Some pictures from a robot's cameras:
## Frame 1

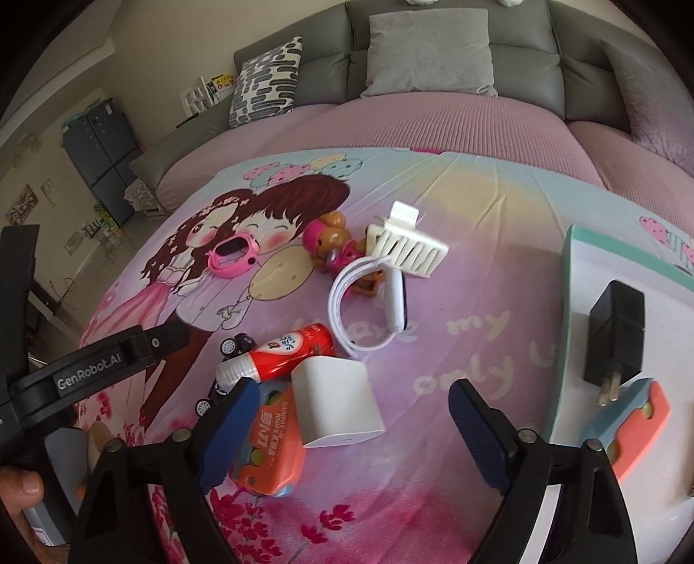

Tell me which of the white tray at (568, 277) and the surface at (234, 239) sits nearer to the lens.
The white tray at (568, 277)
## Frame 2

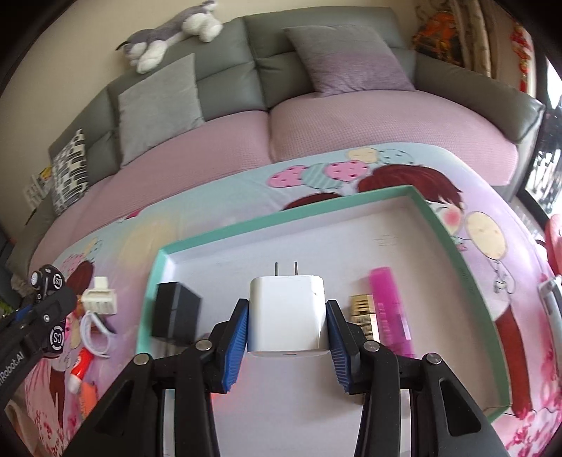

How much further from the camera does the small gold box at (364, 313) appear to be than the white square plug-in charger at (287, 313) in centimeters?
3.5 centimeters
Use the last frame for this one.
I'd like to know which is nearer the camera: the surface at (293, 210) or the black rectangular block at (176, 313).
The black rectangular block at (176, 313)
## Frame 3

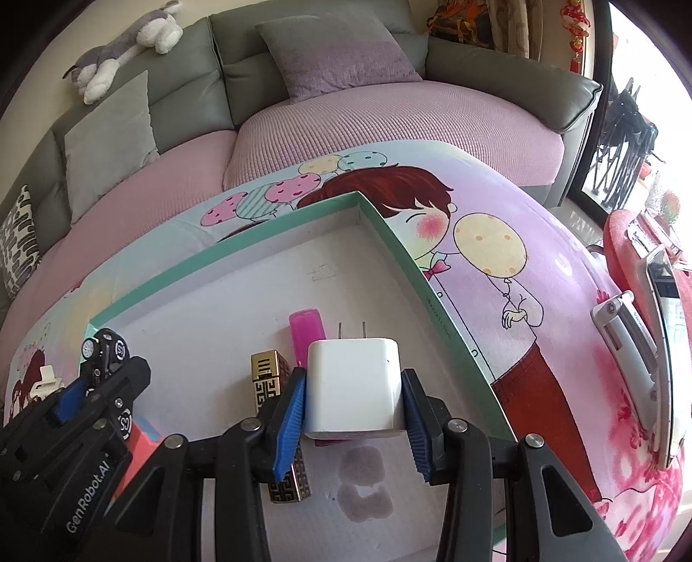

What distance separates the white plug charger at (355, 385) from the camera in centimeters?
10.5 centimeters
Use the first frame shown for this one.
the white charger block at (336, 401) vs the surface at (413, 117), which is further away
The surface at (413, 117)
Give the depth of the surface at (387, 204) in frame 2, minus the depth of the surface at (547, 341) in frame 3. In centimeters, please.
7.5 centimeters
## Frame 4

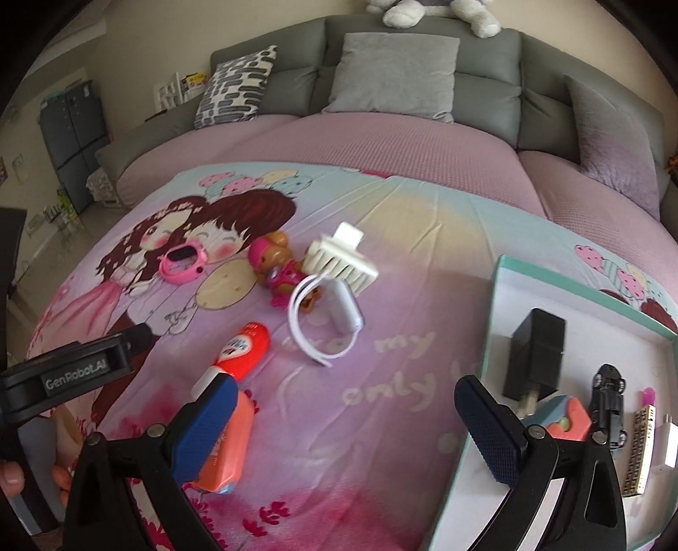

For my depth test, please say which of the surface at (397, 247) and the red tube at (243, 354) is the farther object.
The surface at (397, 247)
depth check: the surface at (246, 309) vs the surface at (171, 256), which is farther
The surface at (171, 256)
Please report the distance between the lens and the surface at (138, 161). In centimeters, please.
76.1 centimeters
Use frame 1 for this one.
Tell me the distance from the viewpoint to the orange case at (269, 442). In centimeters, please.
12.8 centimeters
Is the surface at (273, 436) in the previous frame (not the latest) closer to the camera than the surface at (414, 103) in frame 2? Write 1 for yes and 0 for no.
1
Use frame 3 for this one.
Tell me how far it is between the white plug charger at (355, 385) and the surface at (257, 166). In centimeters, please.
39.6 centimeters
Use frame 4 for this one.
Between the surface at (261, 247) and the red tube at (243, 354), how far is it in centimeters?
9.2 centimeters
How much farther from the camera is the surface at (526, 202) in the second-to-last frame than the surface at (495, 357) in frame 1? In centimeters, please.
6.4 centimeters
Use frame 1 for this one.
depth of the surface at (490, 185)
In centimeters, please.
23.4 centimeters
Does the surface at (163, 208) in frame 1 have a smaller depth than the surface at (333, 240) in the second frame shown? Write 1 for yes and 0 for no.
0
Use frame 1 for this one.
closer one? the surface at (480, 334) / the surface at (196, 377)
The surface at (480, 334)
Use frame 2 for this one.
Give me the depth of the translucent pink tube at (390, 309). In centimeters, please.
14.7 centimeters
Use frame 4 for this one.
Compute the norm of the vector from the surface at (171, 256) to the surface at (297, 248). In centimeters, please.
15.5 centimeters
